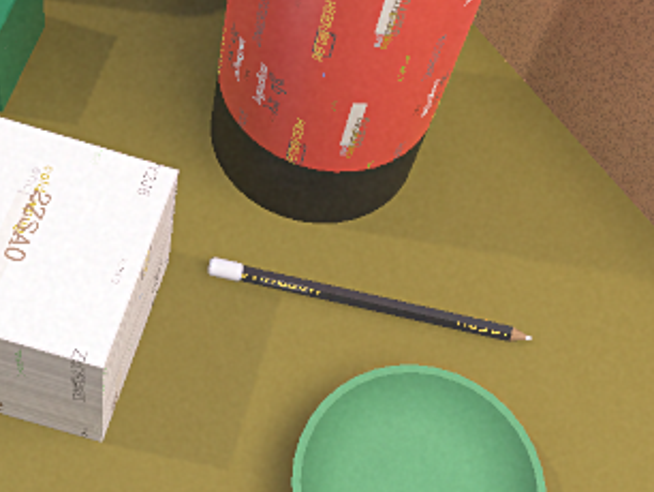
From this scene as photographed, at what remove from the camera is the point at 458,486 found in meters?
0.45

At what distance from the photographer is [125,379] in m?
0.45

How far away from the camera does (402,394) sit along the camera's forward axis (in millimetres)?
450

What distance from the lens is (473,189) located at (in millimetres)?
515

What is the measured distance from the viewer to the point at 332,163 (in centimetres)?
45.5

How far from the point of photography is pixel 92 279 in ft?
1.28
